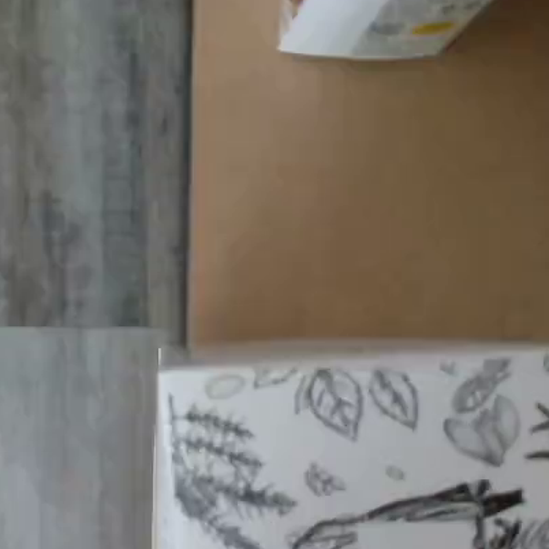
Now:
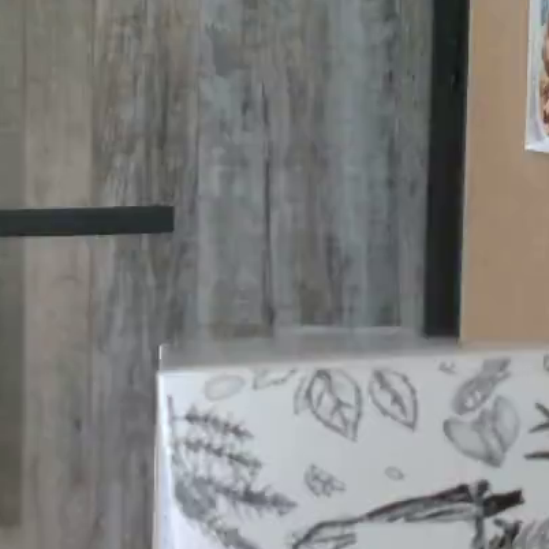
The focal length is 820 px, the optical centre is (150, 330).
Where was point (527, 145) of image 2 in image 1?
[280, 44]
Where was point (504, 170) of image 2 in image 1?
[249, 84]
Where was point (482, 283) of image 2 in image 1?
[217, 262]
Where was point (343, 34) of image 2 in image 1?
out of view
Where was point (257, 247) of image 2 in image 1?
out of view
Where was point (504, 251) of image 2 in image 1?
[250, 213]
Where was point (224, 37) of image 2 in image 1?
out of view
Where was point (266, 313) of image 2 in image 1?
out of view
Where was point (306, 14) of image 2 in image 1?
out of view
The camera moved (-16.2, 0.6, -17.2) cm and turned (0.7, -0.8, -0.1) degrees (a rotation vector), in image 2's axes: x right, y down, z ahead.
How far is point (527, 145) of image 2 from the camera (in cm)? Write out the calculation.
Match in image 1: (280, 44)
Lens distortion: small
With the camera's turn undone = (280, 44) rotated by (-0.7, 0.8, 0.1) degrees = (292, 55)
Disparity in x = 292 - 527 = -235 px
Pixels from centre = 292 - 150 = 142 px
Depth = (focal length * move right - pixels from centre * move ahead) / disparity = (820 * (-16.2) - 142 * (-17.2)) / (-235) = (-13284 - (-2442.4)) / (-235) = -10841.6 / (-235) = 46.1 cm
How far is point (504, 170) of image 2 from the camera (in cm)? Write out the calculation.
Match in image 1: (249, 84)
Lens distortion: small
With the camera's turn undone = (249, 84) rotated by (-0.7, 0.8, 0.1) degrees = (261, 95)
Disparity in x = 261 - 504 = -243 px
Pixels from centre = 261 - 150 = 111 px
Depth = (focal length * move right - pixels from centre * move ahead) / disparity = (820 * (-16.2) - 111 * (-17.2)) / (-243) = (-13284 - (-1909.2)) / (-243) = -11374.8 / (-243) = 46.8 cm
